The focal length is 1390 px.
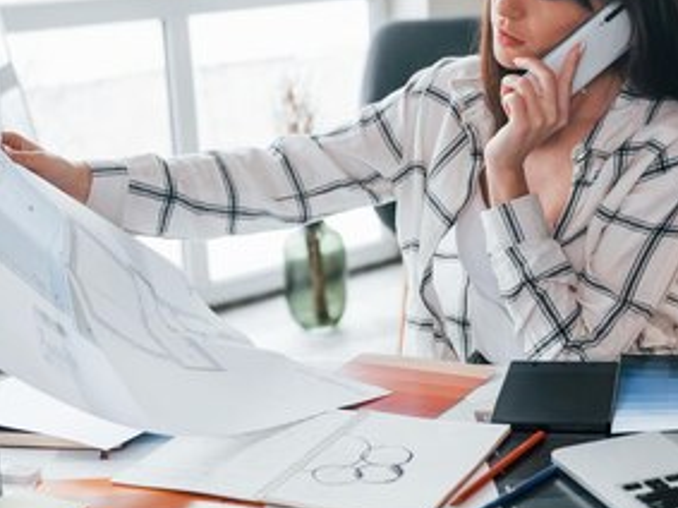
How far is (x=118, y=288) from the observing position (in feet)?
3.70

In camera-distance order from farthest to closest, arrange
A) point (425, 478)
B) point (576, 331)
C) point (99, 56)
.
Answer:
1. point (99, 56)
2. point (576, 331)
3. point (425, 478)

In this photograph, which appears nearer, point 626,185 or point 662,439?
point 662,439

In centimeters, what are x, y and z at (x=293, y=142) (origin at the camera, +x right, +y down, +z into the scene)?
(-5, -13, 161)

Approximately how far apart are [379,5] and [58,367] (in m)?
3.23

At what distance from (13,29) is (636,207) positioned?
233 centimetres

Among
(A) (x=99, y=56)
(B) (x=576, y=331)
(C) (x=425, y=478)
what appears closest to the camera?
(C) (x=425, y=478)

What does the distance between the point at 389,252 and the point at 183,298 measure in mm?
3124

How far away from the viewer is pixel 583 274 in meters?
1.47

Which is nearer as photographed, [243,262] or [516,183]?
[516,183]

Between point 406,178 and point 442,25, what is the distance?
3.31 ft

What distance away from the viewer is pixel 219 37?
3.89 m

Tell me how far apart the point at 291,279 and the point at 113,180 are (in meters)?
2.14

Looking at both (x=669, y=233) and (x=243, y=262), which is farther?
(x=243, y=262)

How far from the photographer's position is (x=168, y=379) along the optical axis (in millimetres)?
1151

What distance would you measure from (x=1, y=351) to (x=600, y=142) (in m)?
0.69

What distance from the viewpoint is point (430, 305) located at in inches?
63.0

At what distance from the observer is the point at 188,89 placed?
3.82 meters

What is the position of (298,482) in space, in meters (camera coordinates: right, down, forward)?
(-0.03, 0.18, 1.10)

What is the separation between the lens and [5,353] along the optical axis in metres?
1.16

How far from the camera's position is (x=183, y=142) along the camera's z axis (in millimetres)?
3840

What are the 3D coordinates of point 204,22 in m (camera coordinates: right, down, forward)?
(-0.37, -0.64, 3.85)

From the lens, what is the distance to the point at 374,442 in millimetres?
1167
